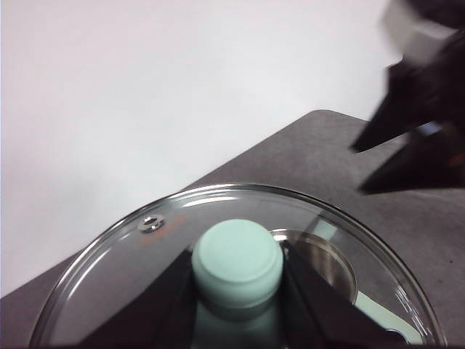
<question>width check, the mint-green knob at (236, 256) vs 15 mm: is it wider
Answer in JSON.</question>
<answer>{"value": true}</answer>
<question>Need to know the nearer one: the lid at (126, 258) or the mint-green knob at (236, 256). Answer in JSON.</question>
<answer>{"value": "mint-green knob"}</answer>
